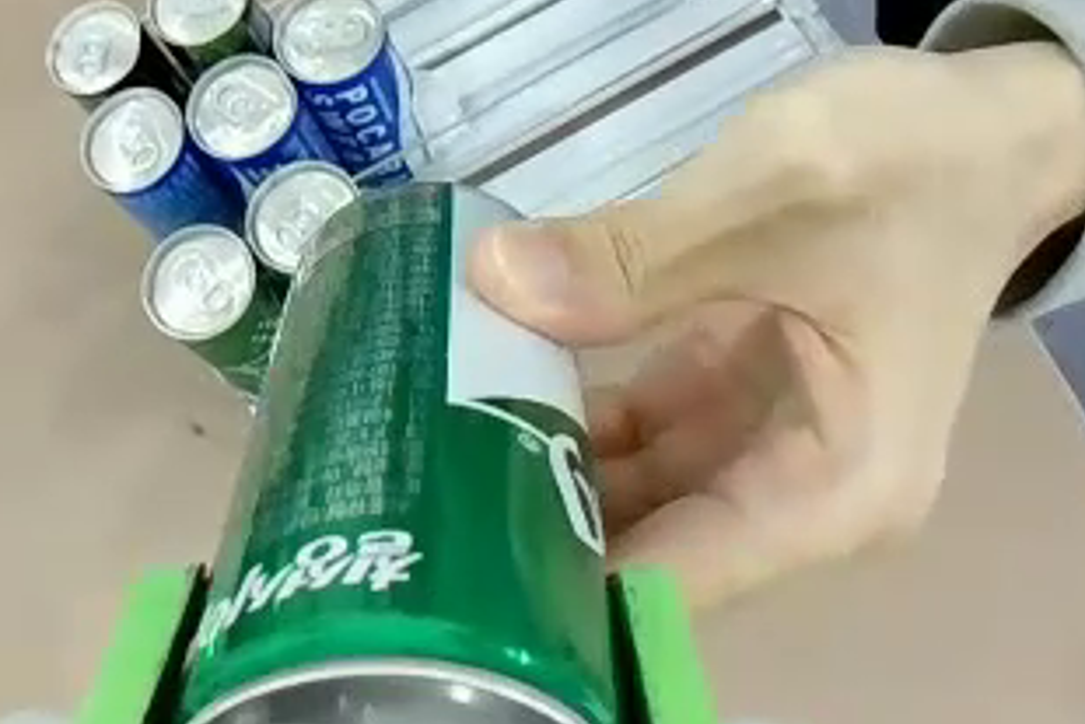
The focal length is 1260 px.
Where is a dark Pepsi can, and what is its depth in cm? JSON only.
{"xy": [138, 152], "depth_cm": 56.9}
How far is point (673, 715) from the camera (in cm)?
11.4
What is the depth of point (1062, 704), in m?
0.53
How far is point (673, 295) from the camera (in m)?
0.20
